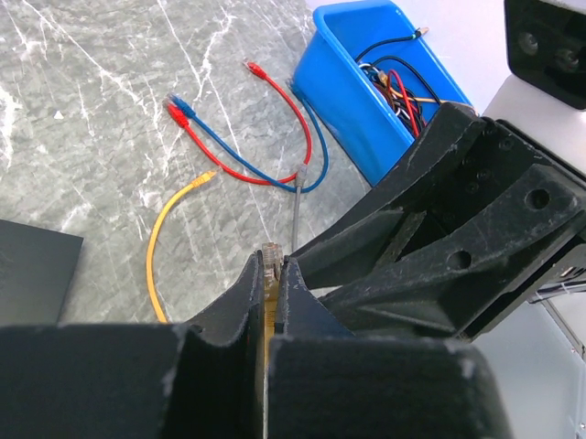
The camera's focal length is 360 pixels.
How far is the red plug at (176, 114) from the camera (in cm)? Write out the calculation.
Real size ≈ 4.1 cm
Edge pixels: (167, 103), (187, 127)
Apparent size = √((187 - 167)² + (127 - 103)²) = 31 px
Depth = focal length · real size / apparent size = 360 · 4.1 / 31 = 47.6 cm
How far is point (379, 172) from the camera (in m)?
0.609
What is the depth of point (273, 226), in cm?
48.8
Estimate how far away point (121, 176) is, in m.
0.399
